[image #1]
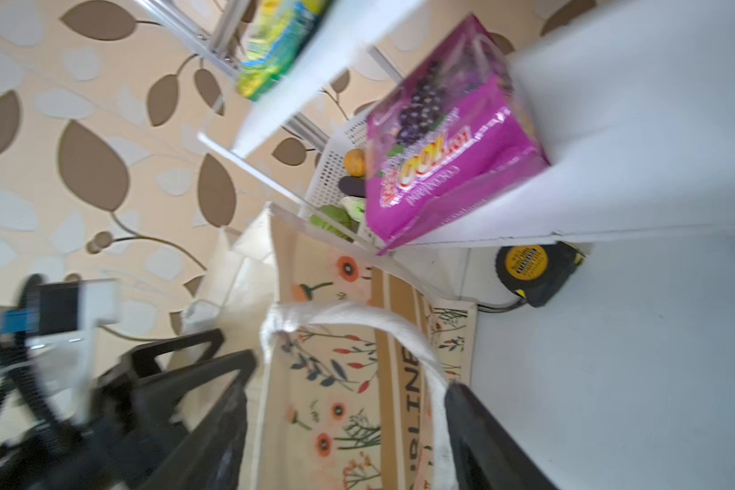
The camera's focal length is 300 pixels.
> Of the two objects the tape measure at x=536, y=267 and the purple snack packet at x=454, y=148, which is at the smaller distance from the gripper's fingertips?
purple snack packet
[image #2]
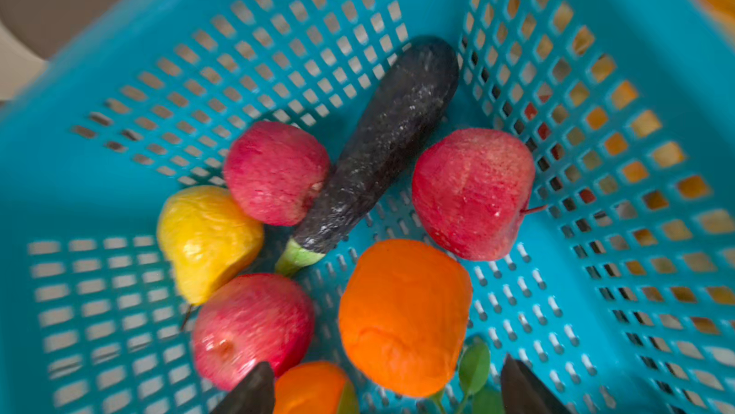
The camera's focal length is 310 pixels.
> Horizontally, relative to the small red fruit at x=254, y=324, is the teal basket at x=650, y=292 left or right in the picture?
right
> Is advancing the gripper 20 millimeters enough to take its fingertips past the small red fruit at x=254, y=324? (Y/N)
N
